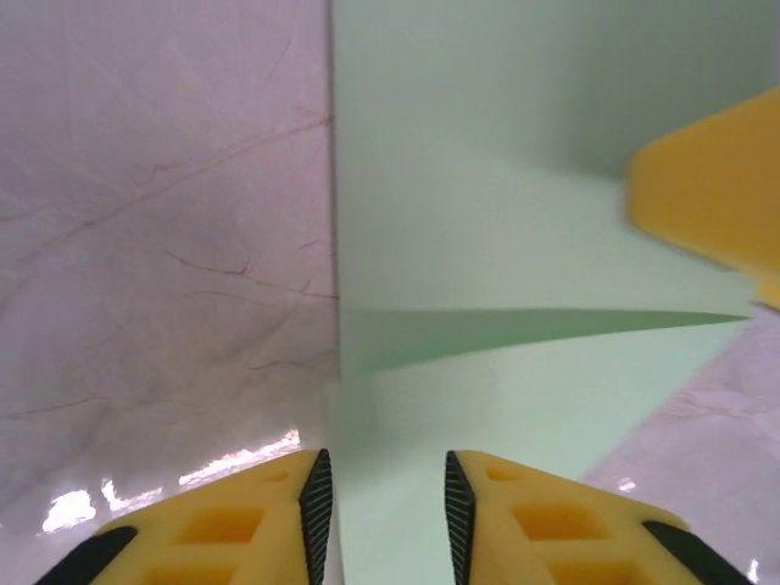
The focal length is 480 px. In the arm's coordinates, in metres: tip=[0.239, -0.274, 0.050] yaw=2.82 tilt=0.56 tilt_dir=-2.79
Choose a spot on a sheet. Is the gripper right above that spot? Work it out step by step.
Sheet: at (512, 183)
Spot straight below the gripper: (331, 420)
Error right in the picture: about 0.053 m
Error up in the picture: about 0.061 m
Picture right, in the arm's axes = (cos(yaw), sin(yaw)) = (cos(2.82), sin(2.82)) = (-0.949, 0.316)
Picture up, in the arm's axes = (-sin(yaw), cos(yaw)) = (-0.316, -0.949)
Move = error right * picture right + error up * picture up = 0.053 * (-0.949, 0.316) + 0.061 * (-0.316, -0.949) = (-0.070, -0.041) m
Target = tip + move = (0.239, -0.274) + (-0.070, -0.041) = (0.169, -0.315) m
Length of the move = sqrt((-0.070)^2 + (-0.041)^2) = 0.081 m
Lined up (within 0.02 m)? 0.081 >= 0.02, so no
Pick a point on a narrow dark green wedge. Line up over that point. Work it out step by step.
Narrow dark green wedge: at (524, 329)
Spot straight below the gripper: (331, 420)
Error right in the picture: about 0.060 m
Error up in the picture: about 0.018 m
Picture right, in the arm's axes = (cos(yaw), sin(yaw)) = (cos(2.82), sin(2.82)) = (-0.949, 0.316)
Picture up, in the arm's axes = (-sin(yaw), cos(yaw)) = (-0.316, -0.949)
Move = error right * picture right + error up * picture up = 0.060 * (-0.949, 0.316) + 0.018 * (-0.316, -0.949) = (-0.063, 0.002) m
Target = tip + move = (0.239, -0.274) + (-0.063, 0.002) = (0.176, -0.272) m
Length of the move = sqrt((-0.063)^2 + 0.002^2) = 0.063 m
Lined up before moving (within 0.02 m)? 0.063 >= 0.02, so no
